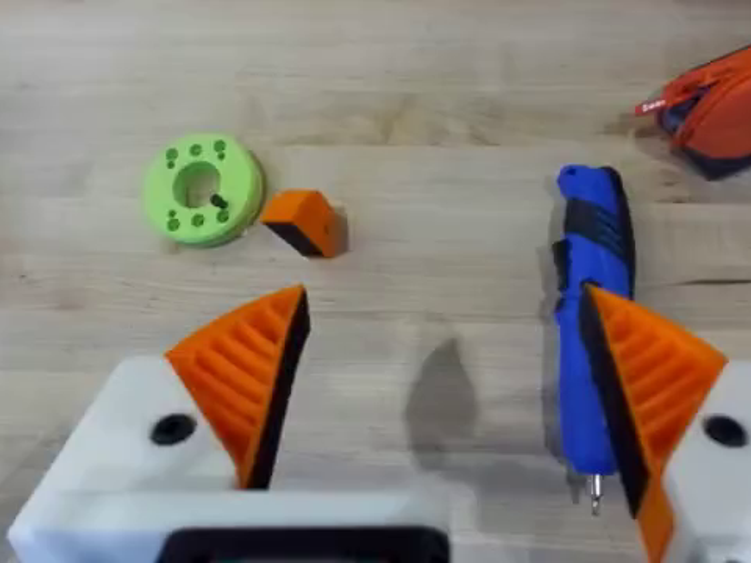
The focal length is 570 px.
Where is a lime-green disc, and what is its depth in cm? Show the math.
Location: (204, 224)
Edges: (144, 190), (263, 190)
Span in pixels = 263 - 144 = 119 px
True span ~ 9.0 cm
Distance = focal length * true span / span in pixels = 570 * 9.0 / 119 = 43.1 cm
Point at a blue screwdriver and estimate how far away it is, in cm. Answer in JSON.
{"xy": [596, 251], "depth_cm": 37.7}
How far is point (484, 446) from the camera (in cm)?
39.2
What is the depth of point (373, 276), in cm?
42.5
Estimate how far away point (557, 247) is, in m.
0.396
